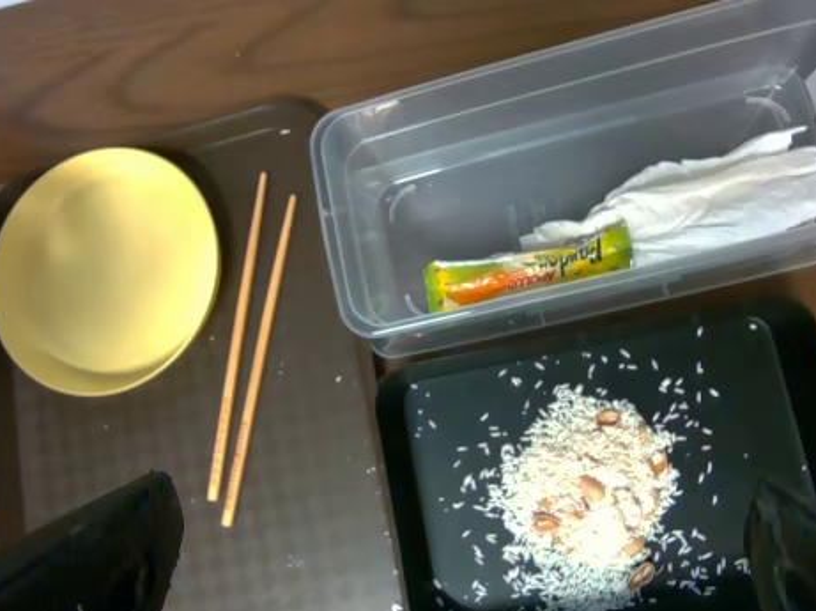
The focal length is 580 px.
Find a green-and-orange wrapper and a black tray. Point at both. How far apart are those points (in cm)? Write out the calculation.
Green-and-orange wrapper: at (462, 282), depth ≈ 37.1 cm
Black tray: at (756, 348), depth ≈ 36.8 cm
Gap across the image ≈ 19.4 cm
Depth gap = 37.1 − 36.8 = 0.3 cm
Total distance = √(gap across the image² + depth gap²) = √(19.4² + 0.3²) = 19.4 cm
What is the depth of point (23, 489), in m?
0.424
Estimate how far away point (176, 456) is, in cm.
41.2
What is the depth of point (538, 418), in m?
0.380
